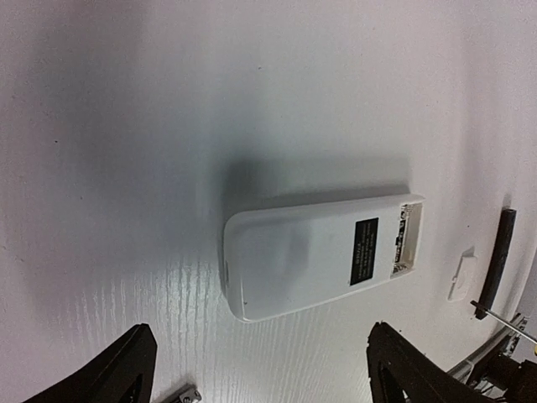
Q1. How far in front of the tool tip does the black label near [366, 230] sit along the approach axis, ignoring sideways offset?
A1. 2.5 in from the fingertips.

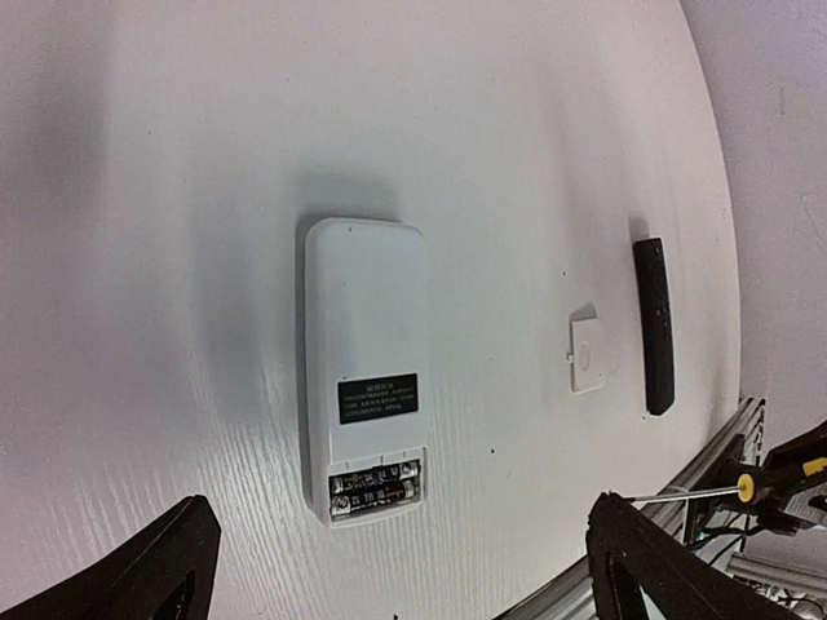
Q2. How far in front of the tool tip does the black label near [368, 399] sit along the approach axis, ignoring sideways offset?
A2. 3.2 in from the fingertips.

